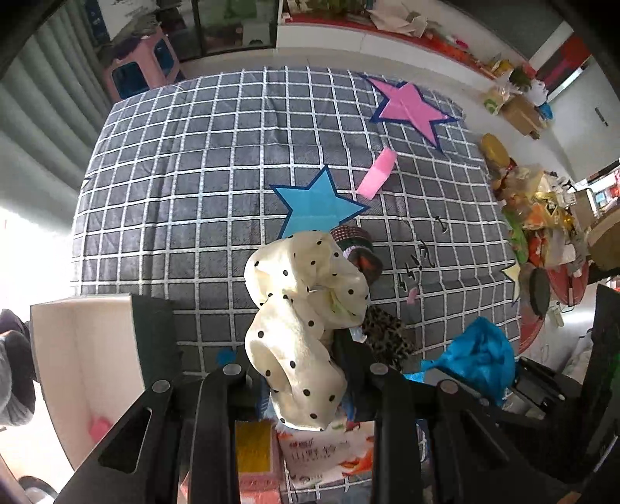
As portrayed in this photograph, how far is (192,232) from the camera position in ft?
0.929

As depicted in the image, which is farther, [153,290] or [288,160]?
[288,160]

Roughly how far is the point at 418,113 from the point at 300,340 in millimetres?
511

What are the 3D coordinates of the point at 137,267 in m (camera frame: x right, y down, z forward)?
(-0.223, 0.005, 0.262)

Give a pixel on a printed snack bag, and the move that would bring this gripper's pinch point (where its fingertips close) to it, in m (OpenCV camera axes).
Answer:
(329, 454), offset (0.026, 0.166, 0.060)

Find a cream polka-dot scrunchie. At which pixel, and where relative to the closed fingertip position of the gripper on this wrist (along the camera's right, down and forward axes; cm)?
(302,310), offset (0.0, -1.8, -4.4)

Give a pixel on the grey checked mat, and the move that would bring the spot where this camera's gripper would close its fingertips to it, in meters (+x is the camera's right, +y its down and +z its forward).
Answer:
[194, 194], offset (-0.151, -0.130, 0.162)

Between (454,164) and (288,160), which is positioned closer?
(288,160)

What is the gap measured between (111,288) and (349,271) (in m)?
0.325

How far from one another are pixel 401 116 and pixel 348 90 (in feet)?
0.377

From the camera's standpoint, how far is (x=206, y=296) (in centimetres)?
27.0

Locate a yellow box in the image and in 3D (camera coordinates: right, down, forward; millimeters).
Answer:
(252,446), at (-49, 174, 174)

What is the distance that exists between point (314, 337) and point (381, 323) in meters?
0.220

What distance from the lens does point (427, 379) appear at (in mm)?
125

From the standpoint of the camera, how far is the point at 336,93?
355 millimetres

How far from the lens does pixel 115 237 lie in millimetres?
264

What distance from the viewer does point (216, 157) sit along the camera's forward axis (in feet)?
1.000

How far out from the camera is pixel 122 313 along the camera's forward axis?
200 mm

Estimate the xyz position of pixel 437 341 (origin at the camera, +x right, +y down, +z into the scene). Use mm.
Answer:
(196, 115, 298)

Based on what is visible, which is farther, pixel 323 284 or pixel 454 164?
pixel 454 164

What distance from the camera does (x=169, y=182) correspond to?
290 millimetres
